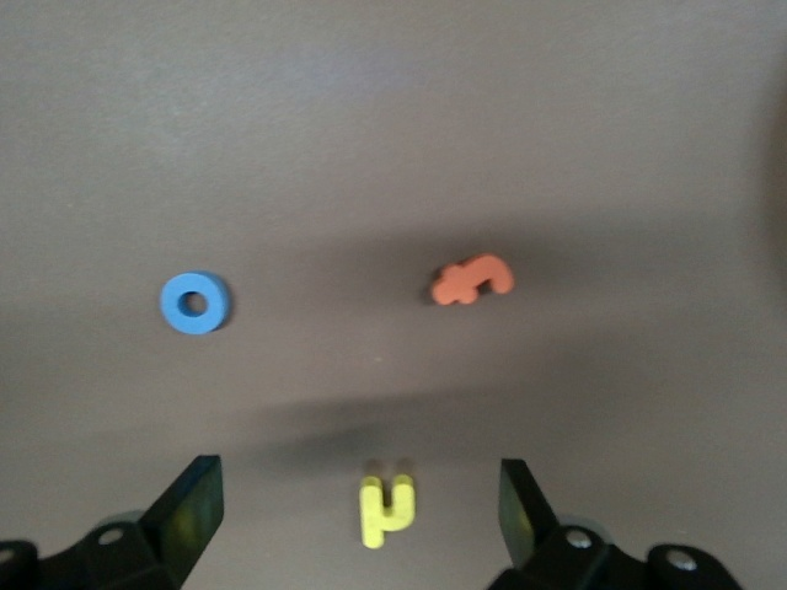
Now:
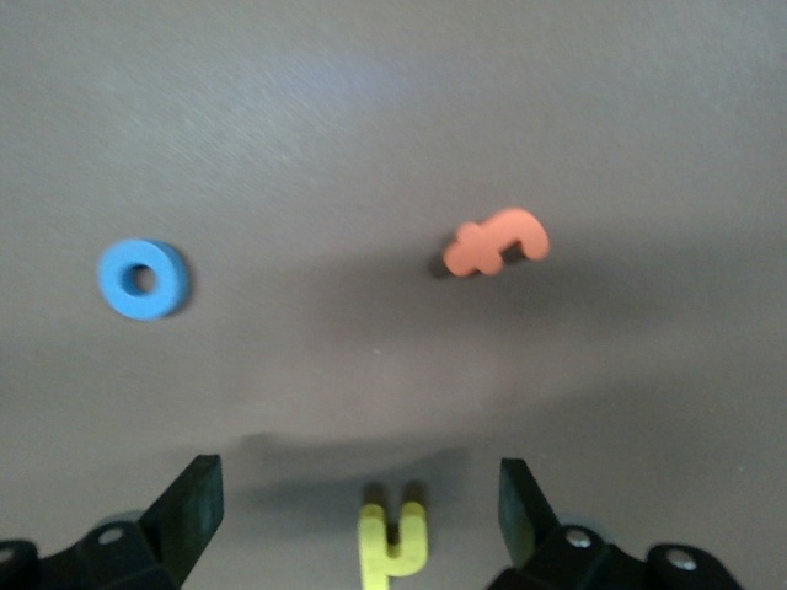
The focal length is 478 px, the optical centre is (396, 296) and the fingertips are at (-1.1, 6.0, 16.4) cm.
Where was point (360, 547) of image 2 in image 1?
[361, 508]
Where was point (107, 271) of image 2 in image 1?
[167, 297]
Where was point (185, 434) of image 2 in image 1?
[220, 421]
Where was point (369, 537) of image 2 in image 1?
[369, 501]
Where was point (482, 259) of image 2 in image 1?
[462, 292]
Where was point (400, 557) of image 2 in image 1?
[392, 516]
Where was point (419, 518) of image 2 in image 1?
[408, 485]
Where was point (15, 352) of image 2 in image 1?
[85, 356]
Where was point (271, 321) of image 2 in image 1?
[295, 334]
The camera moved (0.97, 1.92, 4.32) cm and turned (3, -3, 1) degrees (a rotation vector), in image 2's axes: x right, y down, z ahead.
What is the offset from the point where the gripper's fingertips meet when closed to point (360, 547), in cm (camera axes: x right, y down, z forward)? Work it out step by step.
In image 1: (361, 508)
Lens distortion: small
Corrected for the turn = (361, 508) rotated by (-3, 3, -1) degrees = (390, 539)
Shift in x = 390 - 360 = 30 px
Pixels from centre = 390 - 396 = -6 px
Depth = (focal length × move right - pixels from centre × move ahead) / shift = (478 × 0.97 - (-6) × 4.32) / 30 = (463.66 - (-25.92)) / 30 = 489.58 / 30 = 16.3 cm
Right of the camera = (x - centre x) × depth / focal length = (360 - 396) × 16.3 / 478 = -1.2 cm
Down from the camera = (y - centre y) × depth / focal length = (547 - 296) × 16.3 / 478 = 8.6 cm
From the fingertips = (right, down, depth) - fingertips = (-1.2, 8.6, 16.3) - (-1.1, 6.0, 16.4) = (-0.1, 2.6, -0.1) cm
Between the fingers? no
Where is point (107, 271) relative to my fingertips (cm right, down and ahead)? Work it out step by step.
In image 1: (167, 297)
Lens distortion: small
Corrected for the turn = (167, 297) rotated by (-3, 3, -1) degrees = (197, 325)
Shift in x = 197 - 107 = 90 px
Pixels from centre = 197 - 396 = -199 px
Depth = (focal length × move right - pixels from centre × move ahead) / shift = (478 × 0.97 - (-199) × 4.32) / 90 = (463.66 - (-859.68)) / 90 = 1323.34 / 90 = 14.7 cm
Right of the camera = (x - centre x) × depth / focal length = (107 - 396) × 14.7 / 478 = -8.9 cm
Down from the camera = (y - centre y) × depth / focal length = (271 - 296) × 14.7 / 478 = -0.8 cm
From the fingertips = (right, down, depth) - fingertips = (-8.9, -0.8, 14.7) - (-1.1, 6.0, 16.4) = (-7.8, -6.8, -1.7) cm
Between the fingers? no
